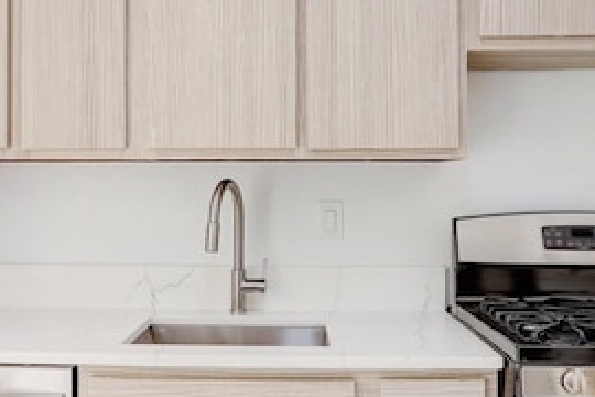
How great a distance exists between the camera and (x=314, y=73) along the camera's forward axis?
218 centimetres

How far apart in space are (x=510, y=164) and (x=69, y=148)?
1.34 meters

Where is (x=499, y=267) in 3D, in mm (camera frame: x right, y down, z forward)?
(607, 210, 2449)

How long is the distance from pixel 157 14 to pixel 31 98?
16.4 inches

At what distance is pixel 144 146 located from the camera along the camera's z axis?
2.19m

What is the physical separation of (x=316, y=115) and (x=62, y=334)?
888 millimetres

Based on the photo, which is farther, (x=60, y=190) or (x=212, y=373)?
(x=60, y=190)

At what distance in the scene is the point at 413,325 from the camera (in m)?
2.27

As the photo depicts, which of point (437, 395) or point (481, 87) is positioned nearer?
point (437, 395)

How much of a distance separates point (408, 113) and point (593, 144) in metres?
0.72

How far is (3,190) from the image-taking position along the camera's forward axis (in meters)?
2.52

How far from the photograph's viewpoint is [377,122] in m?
2.18

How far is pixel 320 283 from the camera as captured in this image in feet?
8.22

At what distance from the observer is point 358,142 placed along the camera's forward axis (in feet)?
7.16

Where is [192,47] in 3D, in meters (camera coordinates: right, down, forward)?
(-0.29, -0.41, 2.17)

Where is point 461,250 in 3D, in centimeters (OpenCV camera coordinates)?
(49, 16, 244)

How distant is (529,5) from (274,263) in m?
1.06

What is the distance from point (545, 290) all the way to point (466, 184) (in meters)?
0.40

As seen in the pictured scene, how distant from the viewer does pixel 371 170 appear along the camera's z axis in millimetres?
2526

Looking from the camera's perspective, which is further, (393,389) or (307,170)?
(307,170)

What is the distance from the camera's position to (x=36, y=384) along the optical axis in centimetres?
186
